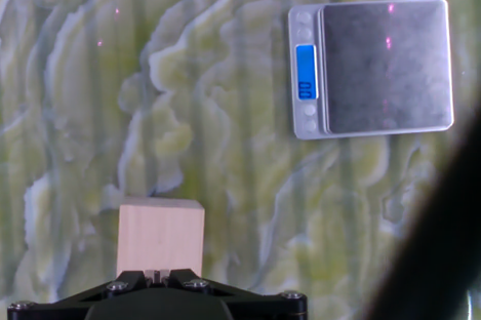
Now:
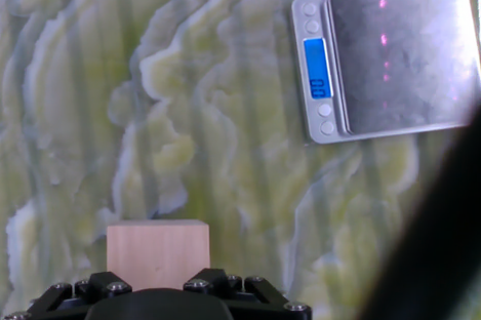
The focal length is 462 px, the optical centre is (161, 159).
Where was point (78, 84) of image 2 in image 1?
[93, 73]
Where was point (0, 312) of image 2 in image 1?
[16, 268]
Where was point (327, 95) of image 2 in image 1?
[313, 97]
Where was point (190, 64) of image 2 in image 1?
[193, 60]
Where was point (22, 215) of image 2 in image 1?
[38, 186]
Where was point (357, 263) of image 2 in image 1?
[326, 244]
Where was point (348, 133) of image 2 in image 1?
[327, 132]
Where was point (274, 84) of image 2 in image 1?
[267, 83]
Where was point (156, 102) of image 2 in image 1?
[161, 93]
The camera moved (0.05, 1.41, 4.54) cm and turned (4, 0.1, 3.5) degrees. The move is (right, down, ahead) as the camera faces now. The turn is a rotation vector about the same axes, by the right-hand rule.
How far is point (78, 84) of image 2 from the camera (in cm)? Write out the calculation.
Match in image 1: (93, 73)
Lens distortion: small
Corrected for the turn = (93, 73) rotated by (-4, -0.1, -3.5) degrees = (89, 110)
Disparity in y = 110 - 84 = 26 px
Pixels from centre = 110 - 159 = -49 px
Depth = (focal length · move down - pixels from centre · move ahead) / disparity = (462 · 1.41 - (-49) · 4.54) / 26 = (651.42 - (-222.46)) / 26 = 873.88 / 26 = 33.6 cm
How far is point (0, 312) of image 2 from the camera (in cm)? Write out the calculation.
Match in image 1: (16, 268)
Lens distortion: small
Corrected for the turn = (16, 268) rotated by (-4, -0.1, -3.5) degrees = (20, 312)
Disparity in x = 20 - 0 = 20 px
Pixels from centre = 20 - 161 = -141 px
Depth = (focal length · move right - pixels from centre · move ahead) / disparity = (462 · 0.05 - (-141) · 4.54) / 20 = (23.1 - (-640.14)) / 20 = 663.24 / 20 = 33.2 cm
